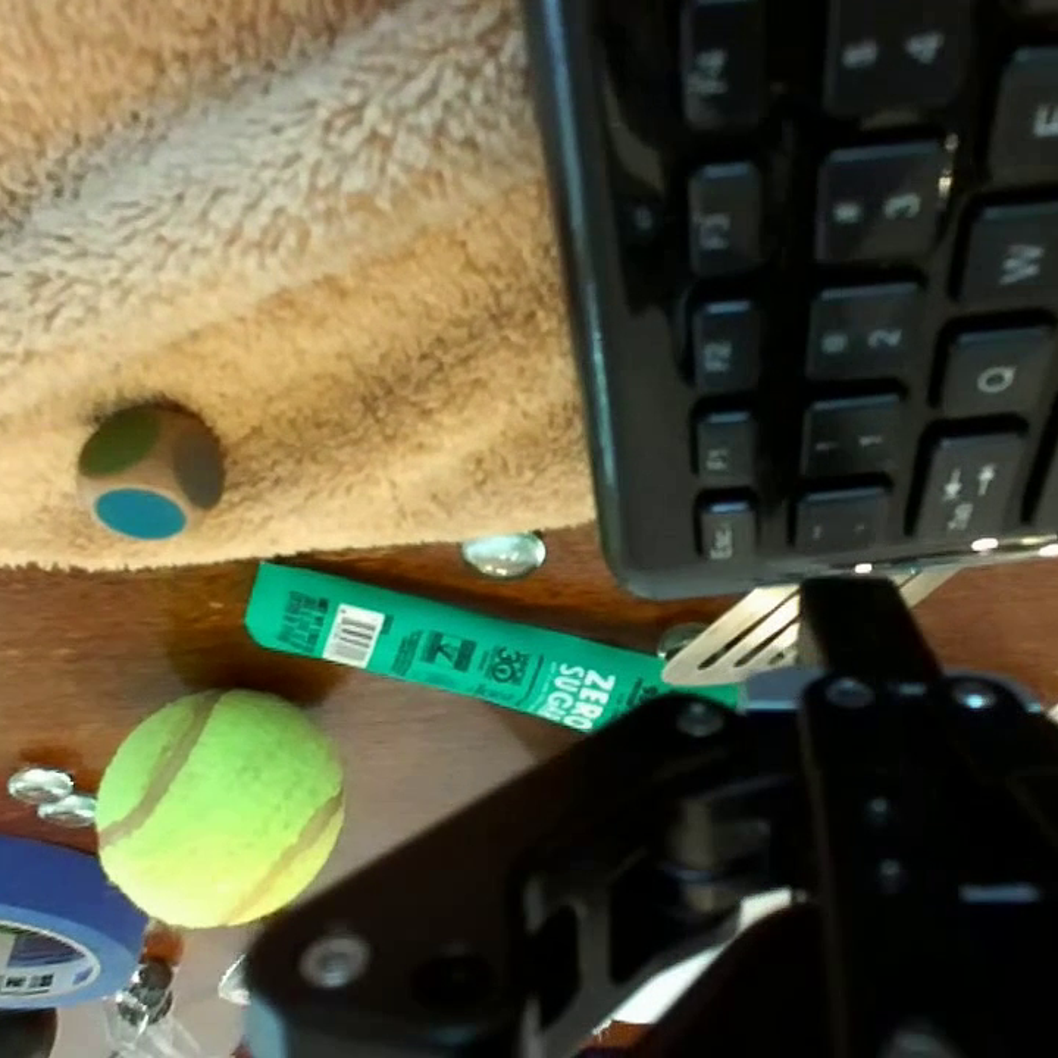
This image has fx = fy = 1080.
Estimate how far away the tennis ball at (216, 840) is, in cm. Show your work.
True size ≈ 6.1 cm
Edge pixels: (216, 691), (216, 927)
Size in pixels = 927 − 691 = 236 px
Depth = focal length × true size ÷ size in pixels = 1080 × 6.1 ÷ 236 = 27.9 cm
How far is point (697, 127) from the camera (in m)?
0.116
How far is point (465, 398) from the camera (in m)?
0.195
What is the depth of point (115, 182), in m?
0.158
